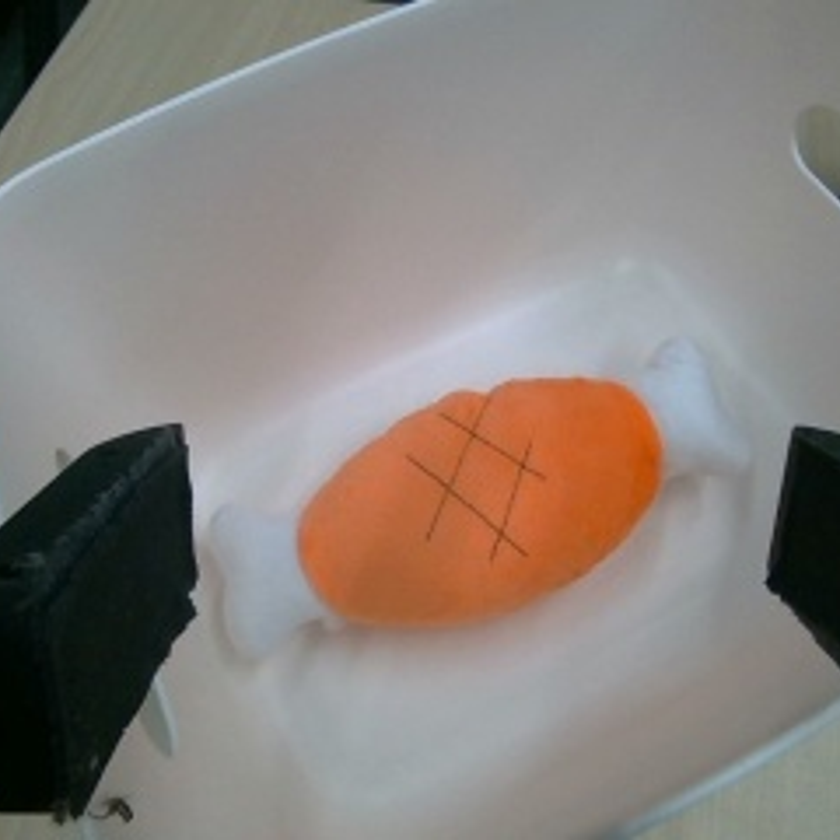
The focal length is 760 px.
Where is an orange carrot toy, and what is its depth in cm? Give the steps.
Location: (495, 495)
Opposite edges: (229, 628), (708, 389)
Size in pixels = sqrt((708 - 229)^2 + (628 - 389)^2) = 535 px
Real size ≈ 18.5 cm
Depth = focal length * real size / size in pixels = 760 * 18.5 / 535 = 26.3 cm
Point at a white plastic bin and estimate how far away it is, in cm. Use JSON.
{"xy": [491, 194], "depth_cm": 28.5}
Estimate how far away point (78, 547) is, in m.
0.070
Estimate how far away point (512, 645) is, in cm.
27.0
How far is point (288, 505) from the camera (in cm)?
29.6
